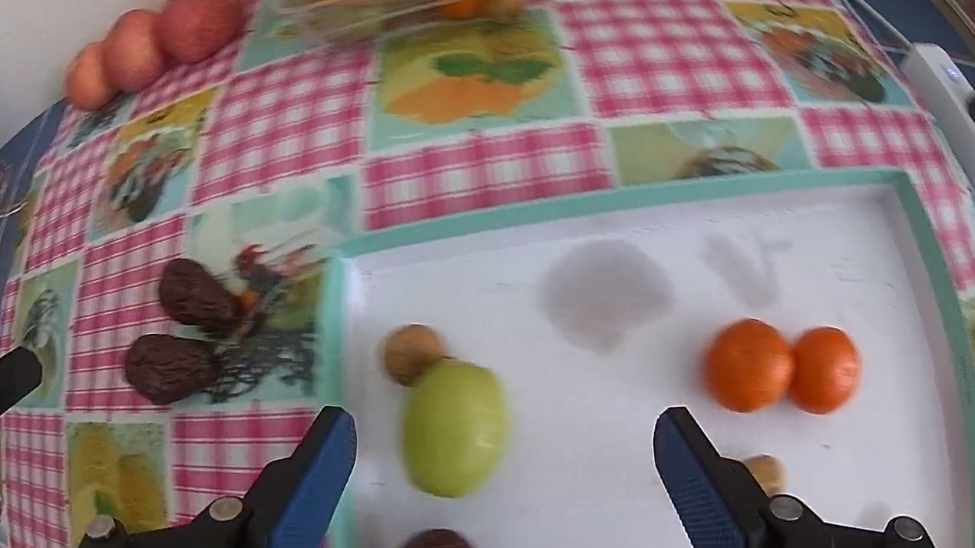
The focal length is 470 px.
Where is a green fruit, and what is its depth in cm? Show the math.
Location: (454, 421)
Opposite edges: (403, 417), (506, 442)
Size in the image = sqrt((506 - 403)^2 + (442 - 417)^2) = 106 px
Real size ≈ 3.7 cm
Depth = focal length * real size / size in the image = 470 * 3.7 / 106 = 16.4 cm
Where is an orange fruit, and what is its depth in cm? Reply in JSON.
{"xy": [748, 359], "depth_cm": 15.2}
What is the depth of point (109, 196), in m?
0.259
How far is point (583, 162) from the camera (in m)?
0.218
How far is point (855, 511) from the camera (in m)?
0.148
